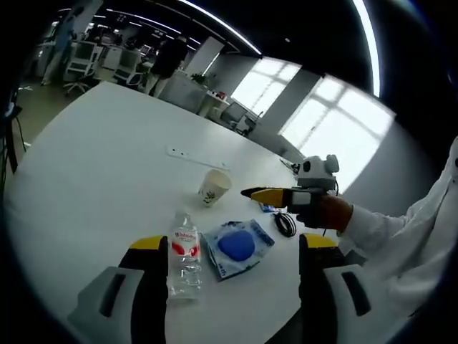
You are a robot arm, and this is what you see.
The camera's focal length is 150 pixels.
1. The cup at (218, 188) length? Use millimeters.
91 mm, roughly.
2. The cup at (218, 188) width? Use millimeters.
Best guess: 61 mm.
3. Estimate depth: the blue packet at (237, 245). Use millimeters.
It's about 322 mm away.
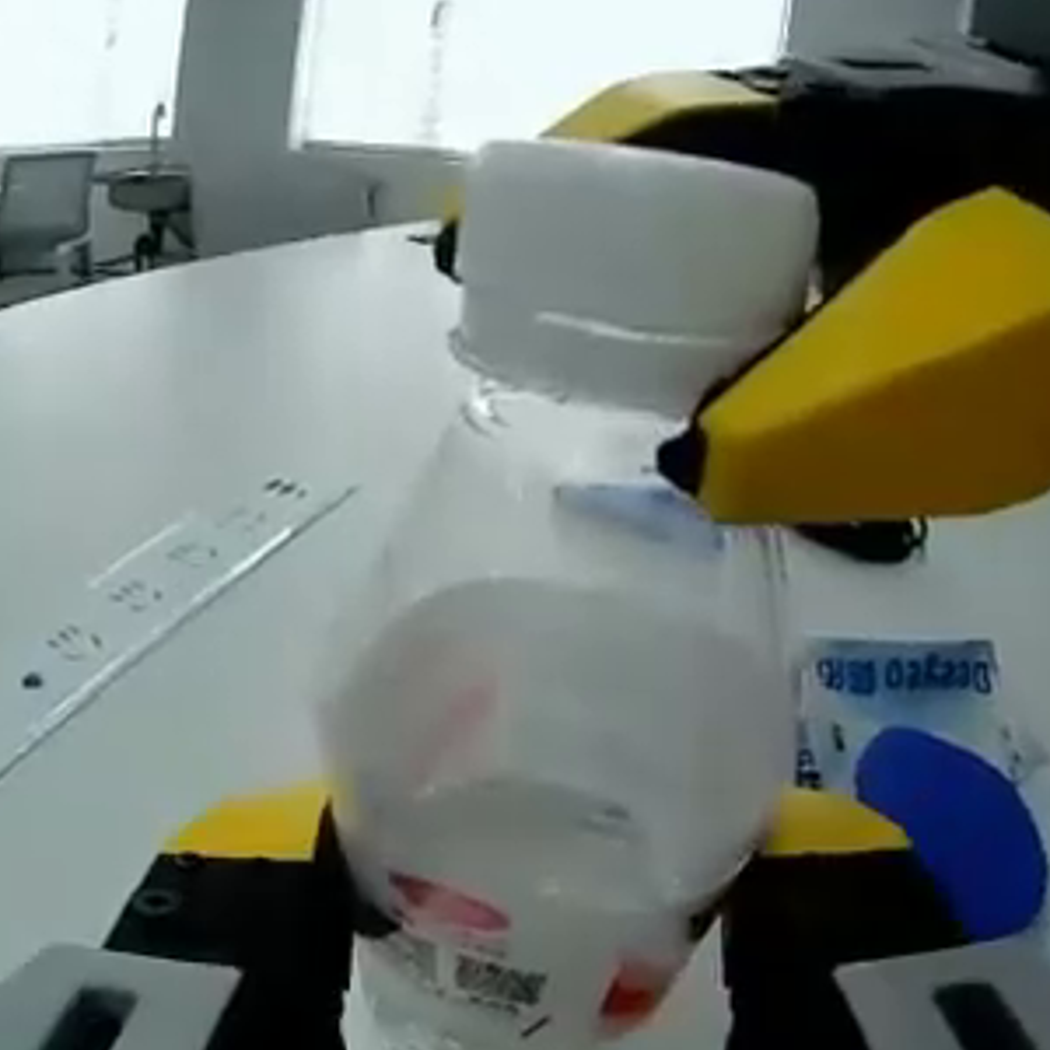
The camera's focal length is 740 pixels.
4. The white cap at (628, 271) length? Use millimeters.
33 mm, roughly.
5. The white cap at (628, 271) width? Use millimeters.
Best guess: 22 mm.
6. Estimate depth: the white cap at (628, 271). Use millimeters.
It's about 61 mm away.
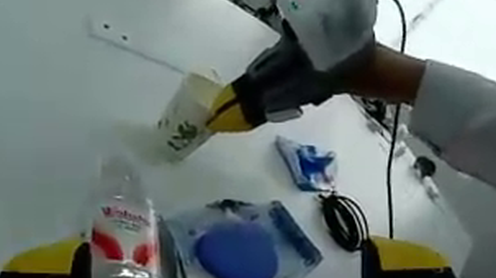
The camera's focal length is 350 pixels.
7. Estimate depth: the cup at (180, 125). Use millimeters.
It's about 358 mm away.
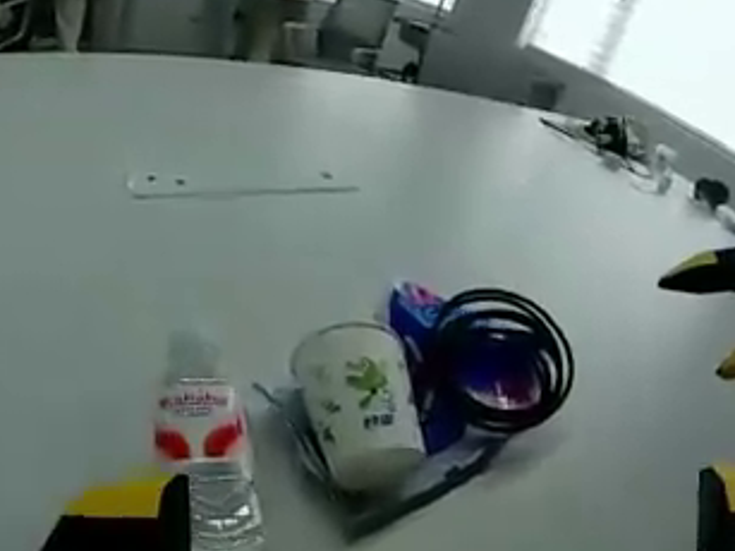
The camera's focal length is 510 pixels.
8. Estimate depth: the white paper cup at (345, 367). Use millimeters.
It's about 265 mm away.
